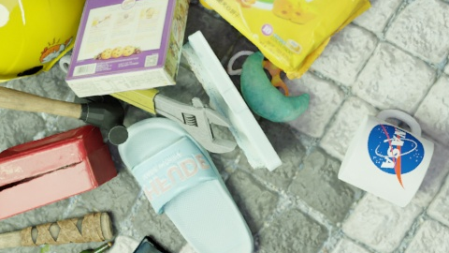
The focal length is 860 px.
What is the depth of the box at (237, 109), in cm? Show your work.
Edge pixels: (187, 37), (271, 170)
Real size across the line of sight ≈ 20.4 cm
Apparent size = √((271 - 187)² + (170 - 37)²) = 157 px
Distance from the camera = focal length × real size / apparent size = 860 × 20.4 / 157 = 111.7 cm
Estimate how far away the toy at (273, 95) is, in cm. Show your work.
Edge pixels: (243, 63), (301, 114)
Real size across the line of sight ≈ 10.3 cm
Apparent size = √((301 - 243)² + (114 - 63)²) = 77 px
Distance from the camera = focal length × real size / apparent size = 860 × 10.3 / 77 = 115.0 cm
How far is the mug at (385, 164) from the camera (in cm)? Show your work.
Edge pixels: (408, 114), (372, 194)
Real size across the line of sight ≈ 11.4 cm
Apparent size = √((408 - 372)² + (194 - 114)²) = 88 px
Distance from the camera = focal length × real size / apparent size = 860 × 11.4 / 88 = 111.4 cm
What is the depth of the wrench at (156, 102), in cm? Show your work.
Edge pixels: (67, 55), (236, 148)
Real size across the line of sight ≈ 25.8 cm
Apparent size = √((236 - 67)² + (148 - 55)²) = 193 px
Distance from the camera = focal length × real size / apparent size = 860 × 25.8 / 193 = 115.0 cm
